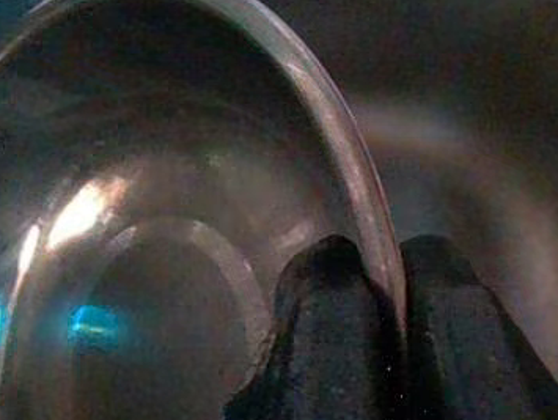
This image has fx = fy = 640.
[INFO] pixel (104, 340) / pixel (426, 345) distance (centimeters): 11.7
[INFO] depth at pixel (426, 345) (centimeters): 6.9
[INFO] pixel (400, 277) camera range (centimeters): 7.9
[INFO] nearer to lens (pixel (448, 109) / pixel (85, 323)): pixel (85, 323)
